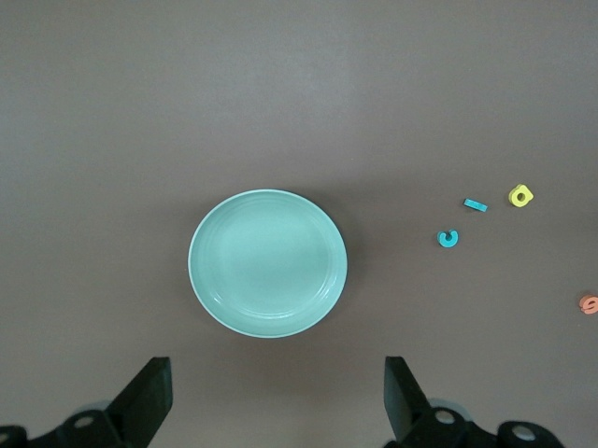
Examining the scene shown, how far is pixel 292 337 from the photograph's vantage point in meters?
0.507

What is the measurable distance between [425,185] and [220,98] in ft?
0.897

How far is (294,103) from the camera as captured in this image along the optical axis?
0.429m

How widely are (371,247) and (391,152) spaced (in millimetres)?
124

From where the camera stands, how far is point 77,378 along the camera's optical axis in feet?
1.687

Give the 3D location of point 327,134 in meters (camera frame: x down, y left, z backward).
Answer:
(-0.113, -0.031, -0.439)

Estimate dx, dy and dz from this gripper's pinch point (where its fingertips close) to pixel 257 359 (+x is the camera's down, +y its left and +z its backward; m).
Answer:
(0.125, 0.053, -0.350)

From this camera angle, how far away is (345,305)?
497 millimetres

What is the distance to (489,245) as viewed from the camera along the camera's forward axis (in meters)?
0.480

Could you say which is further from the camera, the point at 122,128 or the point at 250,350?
the point at 250,350

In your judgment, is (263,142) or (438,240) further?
(438,240)

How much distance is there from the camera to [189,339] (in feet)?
1.651

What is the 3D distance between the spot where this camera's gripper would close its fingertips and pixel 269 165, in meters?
0.316

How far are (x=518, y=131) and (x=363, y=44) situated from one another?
219 millimetres

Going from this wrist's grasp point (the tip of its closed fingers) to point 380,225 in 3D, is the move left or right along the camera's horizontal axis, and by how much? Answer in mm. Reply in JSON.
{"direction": "right", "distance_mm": 112}

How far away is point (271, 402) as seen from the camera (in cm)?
53.3

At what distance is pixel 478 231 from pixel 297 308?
261 millimetres

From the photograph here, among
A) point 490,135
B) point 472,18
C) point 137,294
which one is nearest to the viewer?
point 472,18

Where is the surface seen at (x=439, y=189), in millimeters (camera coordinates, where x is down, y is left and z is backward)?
(-49, -175, -460)

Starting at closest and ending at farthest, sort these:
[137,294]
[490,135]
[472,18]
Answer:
[472,18] → [490,135] → [137,294]

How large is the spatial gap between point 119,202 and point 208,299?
16.6 centimetres

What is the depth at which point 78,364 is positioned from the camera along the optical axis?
50.9cm

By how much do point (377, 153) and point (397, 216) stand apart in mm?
84

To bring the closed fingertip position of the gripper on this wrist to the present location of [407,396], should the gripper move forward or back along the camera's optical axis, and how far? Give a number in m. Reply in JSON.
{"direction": "back", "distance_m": 0.047}

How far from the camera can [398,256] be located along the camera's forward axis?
0.480 metres

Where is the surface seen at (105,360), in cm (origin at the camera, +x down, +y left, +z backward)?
(18.8, 27.9, -50.9)
